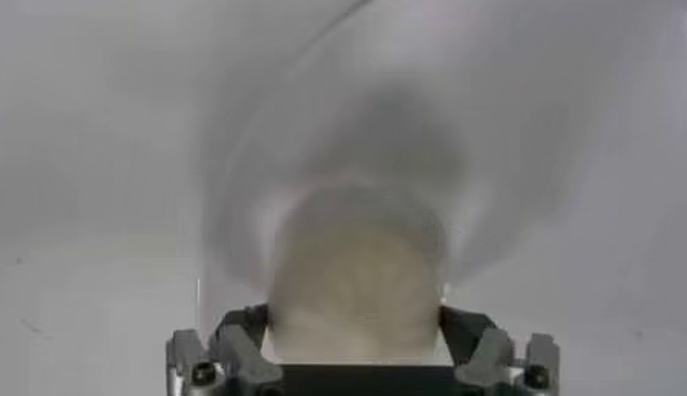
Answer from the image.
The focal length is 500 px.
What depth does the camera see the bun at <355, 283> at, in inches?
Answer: 9.3 in
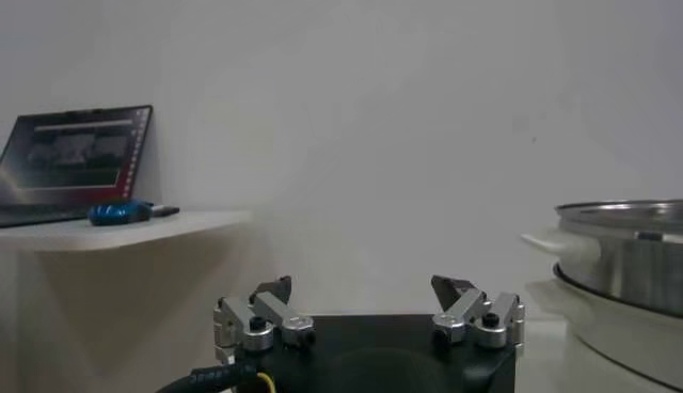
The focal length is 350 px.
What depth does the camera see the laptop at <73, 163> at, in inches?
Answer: 29.7 in
